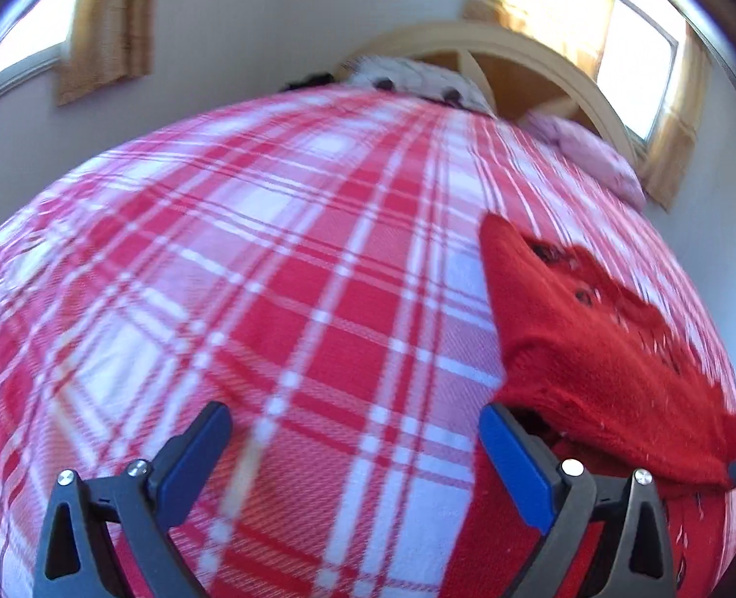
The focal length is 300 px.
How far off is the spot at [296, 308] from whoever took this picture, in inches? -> 6.0 inches
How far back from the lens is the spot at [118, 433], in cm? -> 8.2 centimeters
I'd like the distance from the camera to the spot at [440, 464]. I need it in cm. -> 10.8 centimeters
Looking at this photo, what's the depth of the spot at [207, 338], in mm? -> 126 millimeters
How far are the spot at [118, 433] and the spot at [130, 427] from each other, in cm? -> 0.7 centimeters
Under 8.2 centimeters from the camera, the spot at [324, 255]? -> no
